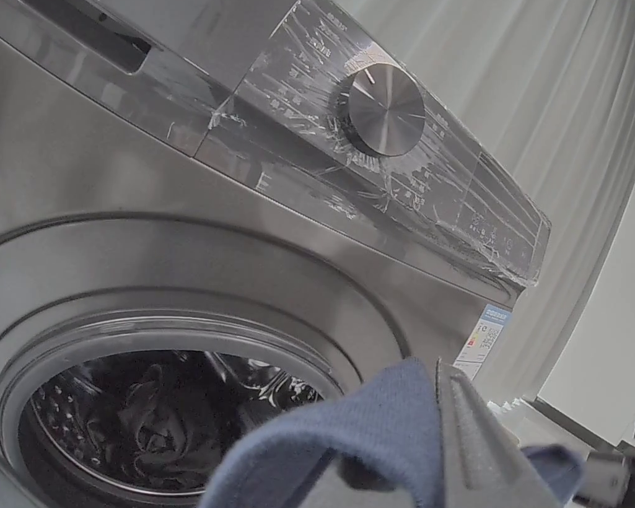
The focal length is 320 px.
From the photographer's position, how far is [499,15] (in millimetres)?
709

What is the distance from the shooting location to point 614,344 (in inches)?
62.00

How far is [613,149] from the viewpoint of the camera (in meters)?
1.280

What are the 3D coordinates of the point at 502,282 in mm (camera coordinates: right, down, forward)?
(196, 37, 310)

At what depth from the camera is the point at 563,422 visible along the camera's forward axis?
174.3cm

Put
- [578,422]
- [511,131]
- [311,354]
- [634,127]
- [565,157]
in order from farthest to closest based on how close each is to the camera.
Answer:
[578,422]
[634,127]
[565,157]
[511,131]
[311,354]

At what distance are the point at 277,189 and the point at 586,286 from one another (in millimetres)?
2398

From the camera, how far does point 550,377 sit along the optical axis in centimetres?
191.4

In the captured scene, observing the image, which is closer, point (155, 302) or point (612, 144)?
point (155, 302)

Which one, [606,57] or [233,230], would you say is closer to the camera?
[233,230]

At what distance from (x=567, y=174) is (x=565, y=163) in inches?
2.72

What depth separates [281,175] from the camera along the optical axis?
18.4 centimetres

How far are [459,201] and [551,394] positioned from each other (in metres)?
2.507

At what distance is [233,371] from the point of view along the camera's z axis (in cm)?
58.2

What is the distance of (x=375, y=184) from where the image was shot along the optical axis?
20.0 cm

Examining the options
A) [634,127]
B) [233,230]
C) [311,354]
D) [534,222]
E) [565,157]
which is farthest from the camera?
[634,127]

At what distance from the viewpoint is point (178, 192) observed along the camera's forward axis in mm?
173

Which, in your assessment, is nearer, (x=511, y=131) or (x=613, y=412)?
(x=511, y=131)

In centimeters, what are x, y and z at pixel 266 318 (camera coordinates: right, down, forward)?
(-3.6, 4.5, 23.3)

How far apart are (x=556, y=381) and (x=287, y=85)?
263.3 cm

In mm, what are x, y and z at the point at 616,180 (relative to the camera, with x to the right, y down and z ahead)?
(1879, -414, 1422)

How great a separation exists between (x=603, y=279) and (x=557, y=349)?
2.040 ft

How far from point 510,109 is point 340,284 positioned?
40.01 inches
